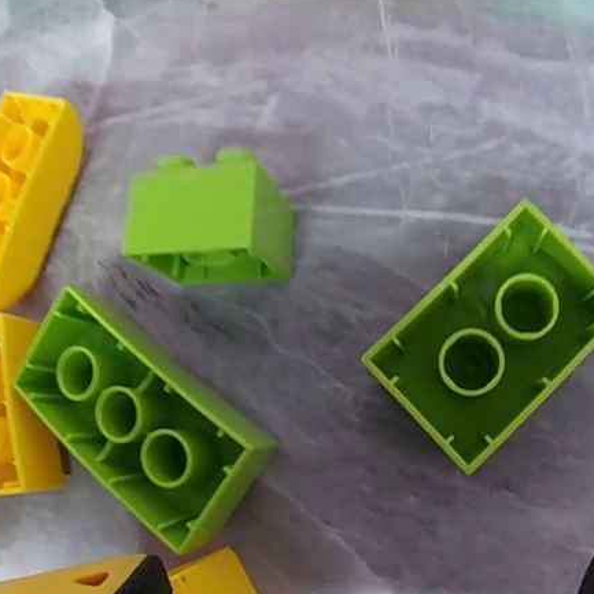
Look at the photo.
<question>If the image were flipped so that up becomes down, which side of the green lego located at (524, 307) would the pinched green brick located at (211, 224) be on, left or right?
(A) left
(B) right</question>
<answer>A</answer>
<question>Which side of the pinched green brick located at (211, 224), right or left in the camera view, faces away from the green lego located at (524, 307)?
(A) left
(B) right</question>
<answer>A</answer>
